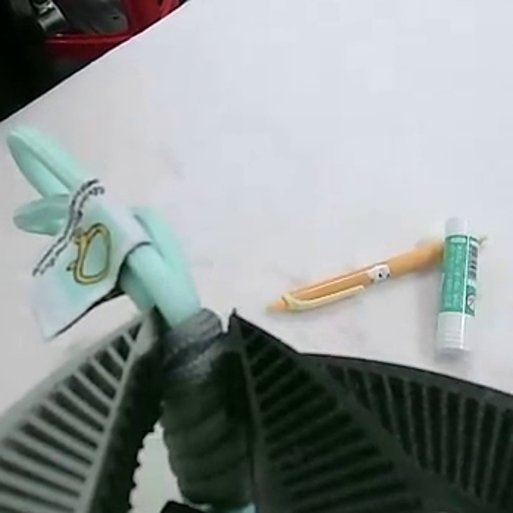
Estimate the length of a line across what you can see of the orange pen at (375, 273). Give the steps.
True size: about 11.7 cm
Opposite edges: (271, 310), (443, 250)
Size in pixels = sqrt((443 - 271)^2 + (310 - 250)^2) = 182 px
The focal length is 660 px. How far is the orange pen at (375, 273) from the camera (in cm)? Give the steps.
Distance = focal length * true size / size in pixels = 660 * 11.7 / 182 = 42.4 cm
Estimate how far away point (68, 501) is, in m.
0.084
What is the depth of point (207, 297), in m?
0.445
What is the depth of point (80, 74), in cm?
57.1
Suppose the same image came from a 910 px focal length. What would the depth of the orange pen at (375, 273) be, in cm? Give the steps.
Distance = focal length * true size / size in pixels = 910 * 11.7 / 182 = 58.5 cm
